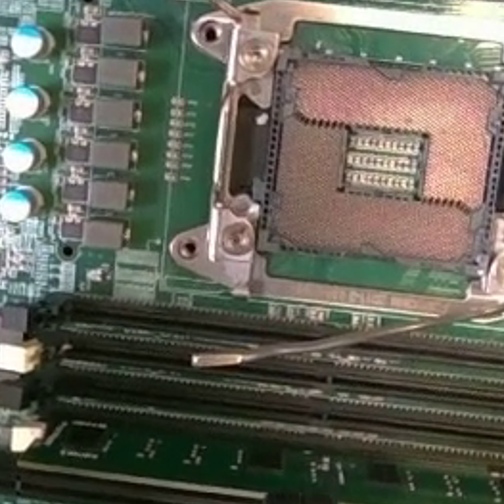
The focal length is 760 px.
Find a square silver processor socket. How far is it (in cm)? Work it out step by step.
Pixel: (376, 160)
Opposite edges: (370, 307), (401, 12)
Size in the image = sqrt((401 - 370)**2 + (307 - 12)**2) = 297 px
Physical size ~ 7.6 cm
Depth = focal length * physical size / size in the image = 760 * 7.6 / 297 = 19.4 cm
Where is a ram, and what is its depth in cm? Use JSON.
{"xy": [276, 453], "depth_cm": 19.7}
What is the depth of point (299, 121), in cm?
19.3
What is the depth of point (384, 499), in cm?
18.1
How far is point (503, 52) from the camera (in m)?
0.189
